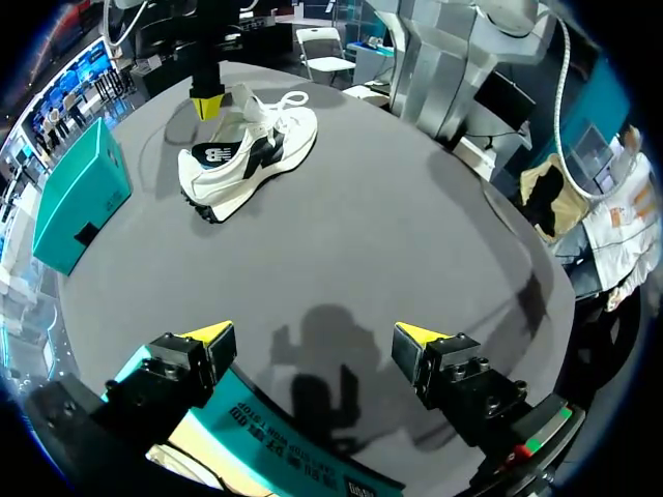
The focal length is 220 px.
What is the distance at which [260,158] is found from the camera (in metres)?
0.31

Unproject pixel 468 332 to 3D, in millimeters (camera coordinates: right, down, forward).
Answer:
(224, 132, 268)

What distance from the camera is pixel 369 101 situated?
2.889 ft

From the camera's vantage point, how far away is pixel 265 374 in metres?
0.24

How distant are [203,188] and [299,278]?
0.18m

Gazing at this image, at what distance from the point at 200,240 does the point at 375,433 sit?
385mm

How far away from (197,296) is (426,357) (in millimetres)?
303

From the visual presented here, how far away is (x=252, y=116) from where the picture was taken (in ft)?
0.84

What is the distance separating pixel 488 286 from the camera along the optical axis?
0.984 ft

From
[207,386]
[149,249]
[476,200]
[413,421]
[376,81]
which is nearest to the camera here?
[207,386]

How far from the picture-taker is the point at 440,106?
597 mm

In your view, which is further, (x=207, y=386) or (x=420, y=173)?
(x=420, y=173)

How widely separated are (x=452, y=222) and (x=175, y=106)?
0.88 metres

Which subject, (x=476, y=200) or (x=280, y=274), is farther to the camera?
(x=476, y=200)

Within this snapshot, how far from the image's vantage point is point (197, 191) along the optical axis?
261 millimetres

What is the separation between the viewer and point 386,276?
0.991 feet

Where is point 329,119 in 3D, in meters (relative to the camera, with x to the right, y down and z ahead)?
(0.013, -0.298, 0.447)

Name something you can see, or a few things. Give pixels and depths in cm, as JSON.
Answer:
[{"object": "shoe", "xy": [254, 154], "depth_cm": 29.1}]
